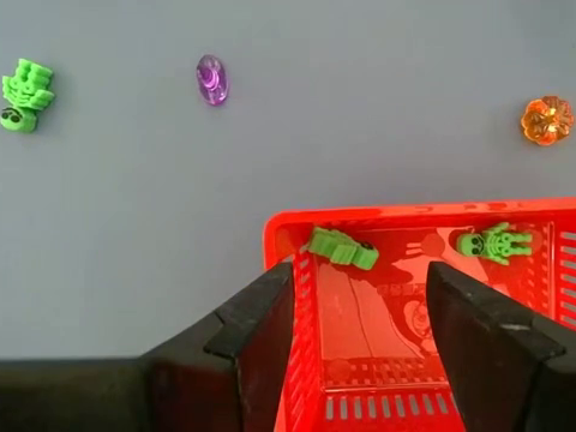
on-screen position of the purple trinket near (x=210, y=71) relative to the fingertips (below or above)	above
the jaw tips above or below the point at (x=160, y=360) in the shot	above
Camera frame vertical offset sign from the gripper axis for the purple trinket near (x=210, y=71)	up
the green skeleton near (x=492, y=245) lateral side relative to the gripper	right
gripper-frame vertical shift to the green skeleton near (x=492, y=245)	down by 2.4 centimeters
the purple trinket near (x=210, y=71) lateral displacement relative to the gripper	left by 6.9 centimeters
